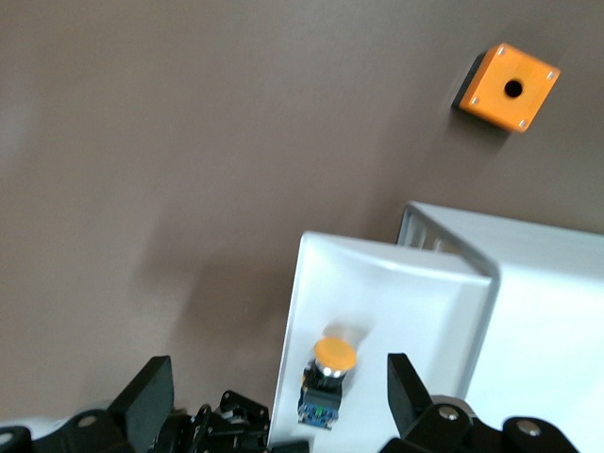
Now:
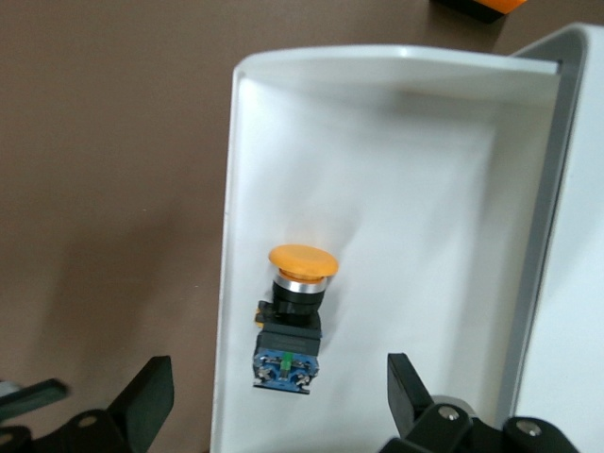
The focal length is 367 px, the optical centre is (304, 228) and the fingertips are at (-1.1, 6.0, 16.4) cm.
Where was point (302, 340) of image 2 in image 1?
[329, 401]
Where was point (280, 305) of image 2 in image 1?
[319, 381]
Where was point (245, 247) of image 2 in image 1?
[299, 336]
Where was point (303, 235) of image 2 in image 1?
[334, 335]
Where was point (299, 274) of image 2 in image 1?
[330, 364]
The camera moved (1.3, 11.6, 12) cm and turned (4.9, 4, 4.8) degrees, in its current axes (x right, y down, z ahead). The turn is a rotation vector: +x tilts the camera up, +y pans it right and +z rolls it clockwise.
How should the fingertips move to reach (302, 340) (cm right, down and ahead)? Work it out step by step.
Same point in image 1: (329, 401)
Lens distortion: small
Corrected for the turn = (329, 401) rotated by (-4.9, -4, -4.8) degrees = (320, 439)
Disparity in y = 439 − 340 = 99 px
Pixels from centre = 439 − 228 = 211 px
Depth = (focal length × move down − pixels from centre × move ahead) / disparity = (367 × 11.6 − 211 × 12) / 99 = (4257.2 − 2532) / 99 = 1725.2 / 99 = 17.4 cm
Right of the camera = (x − centre x) × depth / focal length = (302 − 304) × 17.4 / 367 = -0.1 cm
Down from the camera = (y − centre y) × depth / focal length = (340 − 228) × 17.4 / 367 = 5.3 cm
From the fingertips = (right, down, depth) − fingertips = (-0.1, 5.3, 17.4) − (-1.1, 6.0, 16.4) = (1.0, -0.7, 1.0) cm
Is that point where the fingertips would close? maybe
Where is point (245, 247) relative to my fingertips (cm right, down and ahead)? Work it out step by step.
Same point in image 1: (299, 336)
Lens distortion: small
Corrected for the turn = (299, 336) rotated by (-4.9, -4, -4.8) degrees = (284, 373)
Disparity in y = 373 − 247 = 126 px
Pixels from centre = 373 − 228 = 145 px
Depth = (focal length × move down − pixels from centre × move ahead) / disparity = (367 × 11.6 − 145 × 12) / 126 = (4257.2 − 1740) / 126 = 2517.2 / 126 = 20.0 cm
Right of the camera = (x − centre x) × depth / focal length = (245 − 304) × 20.0 / 367 = -3.2 cm
Down from the camera = (y − centre y) × depth / focal length = (247 − 228) × 20.0 / 367 = 1.0 cm
From the fingertips = (right, down, depth) − fingertips = (-3.2, 1.0, 20.0) − (-1.1, 6.0, 16.4) = (-2.1, -5.0, 3.6) cm
Is that point where the fingertips would close? no
